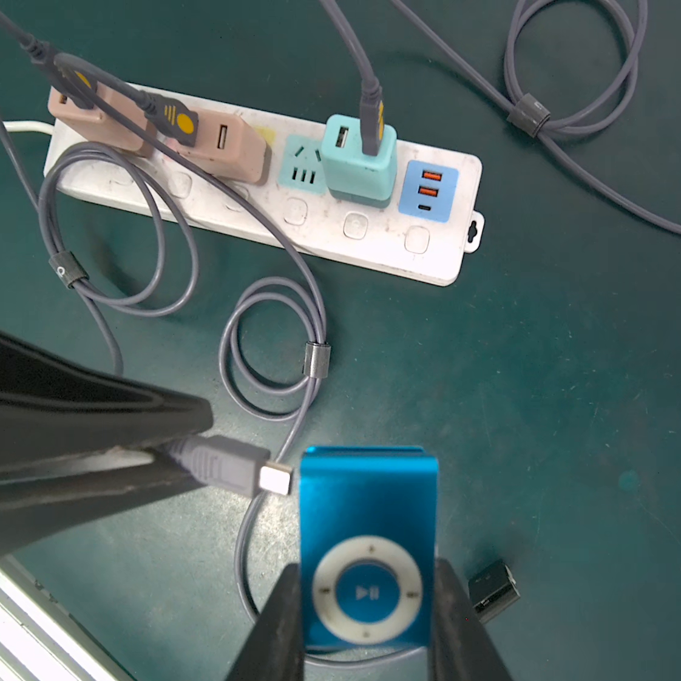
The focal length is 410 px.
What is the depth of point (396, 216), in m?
0.271
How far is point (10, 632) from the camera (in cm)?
31.4
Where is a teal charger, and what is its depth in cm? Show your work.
Position in the image: (360, 178)
Opposite edges: (320, 152), (396, 168)
Size in the image = sqrt((396 - 320)^2 + (168 - 152)^2) = 78 px
Actual size ≈ 4.3 cm
Depth = focal length * actual size / size in the image = 410 * 4.3 / 78 = 22.6 cm
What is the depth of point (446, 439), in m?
0.292
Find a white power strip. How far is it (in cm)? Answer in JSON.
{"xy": [388, 241], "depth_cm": 27.2}
